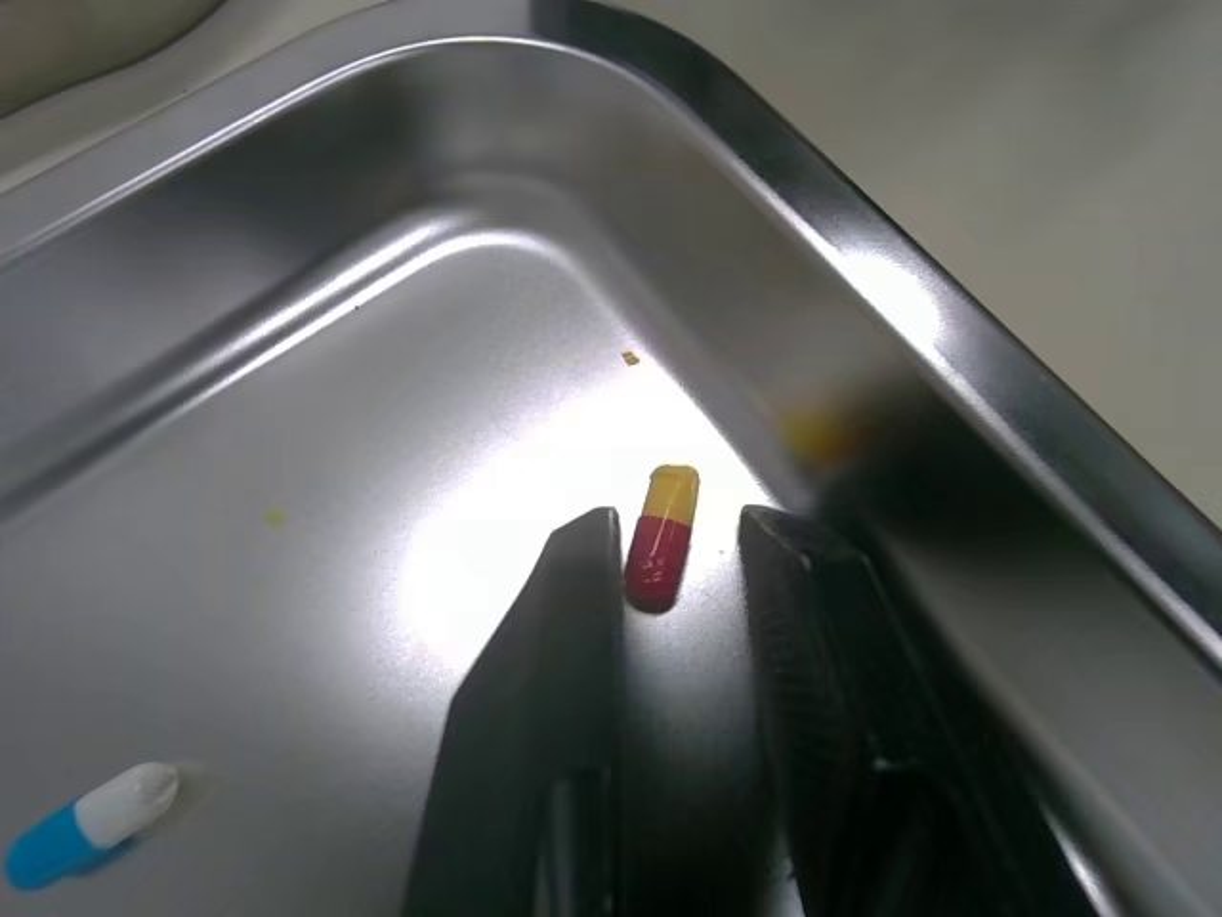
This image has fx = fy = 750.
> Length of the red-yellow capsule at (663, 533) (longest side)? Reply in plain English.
The actual length of the red-yellow capsule at (663, 533) is close to 2.0 cm.
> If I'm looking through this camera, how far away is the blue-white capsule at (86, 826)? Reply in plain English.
The depth of the blue-white capsule at (86, 826) is 8.9 cm.
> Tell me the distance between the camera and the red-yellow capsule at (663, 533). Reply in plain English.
The red-yellow capsule at (663, 533) sits 9.7 cm from the camera.
